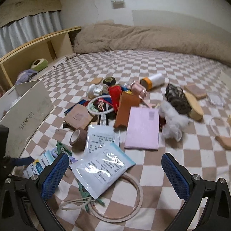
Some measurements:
Estimate the distance from the camera to the point at (129, 148). Answer in centimeters. 20.3 cm
how far between the point at (60, 199) and the point at (81, 165)
Answer in centimeters. 8.5 cm
What's the depth of the point at (101, 95) in this frame (centimeters)? 33.5 cm
Who's closer to the camera, the point at (81, 165) or the point at (99, 34)? the point at (81, 165)
Can you tell how far the point at (146, 207) is from the camera (centimeters)? 11.6 cm
